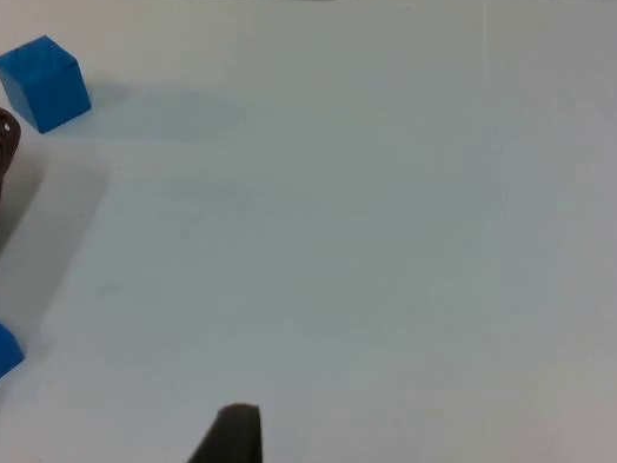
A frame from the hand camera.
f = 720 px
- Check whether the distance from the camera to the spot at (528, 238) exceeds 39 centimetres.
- yep
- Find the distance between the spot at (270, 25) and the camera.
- about 71.2 centimetres
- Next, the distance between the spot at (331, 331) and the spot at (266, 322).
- about 4.3 centimetres
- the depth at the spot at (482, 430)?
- about 42.0 centimetres
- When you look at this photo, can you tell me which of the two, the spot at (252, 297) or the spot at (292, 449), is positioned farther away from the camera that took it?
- the spot at (252, 297)
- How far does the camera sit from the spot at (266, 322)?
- about 47.1 centimetres
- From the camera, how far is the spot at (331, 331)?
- about 46.6 centimetres
